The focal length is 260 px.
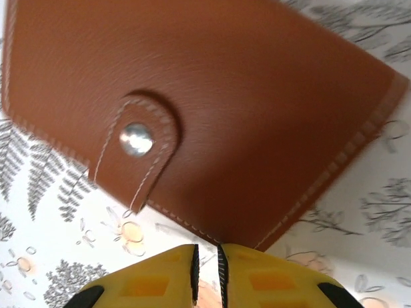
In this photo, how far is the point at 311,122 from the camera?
6.6 centimetres

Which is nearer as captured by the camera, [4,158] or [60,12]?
[60,12]

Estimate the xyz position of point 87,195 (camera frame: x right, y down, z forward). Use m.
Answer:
(-0.053, 0.019, 0.118)

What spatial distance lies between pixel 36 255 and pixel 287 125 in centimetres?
14.9

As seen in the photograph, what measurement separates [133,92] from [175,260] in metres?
0.050

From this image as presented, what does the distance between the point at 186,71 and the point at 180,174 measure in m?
0.030

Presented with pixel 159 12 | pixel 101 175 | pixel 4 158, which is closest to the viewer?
pixel 159 12

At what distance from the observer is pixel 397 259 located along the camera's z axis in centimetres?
8.5

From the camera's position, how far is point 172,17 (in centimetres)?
6.5

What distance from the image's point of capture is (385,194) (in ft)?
0.266

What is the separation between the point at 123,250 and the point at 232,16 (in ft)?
0.350

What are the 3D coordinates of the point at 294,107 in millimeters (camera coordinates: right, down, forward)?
(23, -12, 66)

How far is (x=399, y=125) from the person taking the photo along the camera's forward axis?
7.5 cm

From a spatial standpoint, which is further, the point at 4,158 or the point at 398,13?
the point at 4,158

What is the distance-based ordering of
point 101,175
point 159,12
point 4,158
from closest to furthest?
point 159,12 → point 101,175 → point 4,158

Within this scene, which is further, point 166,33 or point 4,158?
point 4,158

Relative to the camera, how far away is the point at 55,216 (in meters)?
0.128

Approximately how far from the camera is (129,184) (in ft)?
0.277

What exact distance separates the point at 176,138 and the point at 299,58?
0.038m

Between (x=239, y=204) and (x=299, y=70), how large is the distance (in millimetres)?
42

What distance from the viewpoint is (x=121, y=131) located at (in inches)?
3.01

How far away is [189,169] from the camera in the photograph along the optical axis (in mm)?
78

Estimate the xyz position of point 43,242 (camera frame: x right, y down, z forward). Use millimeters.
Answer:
(-85, 47, 136)
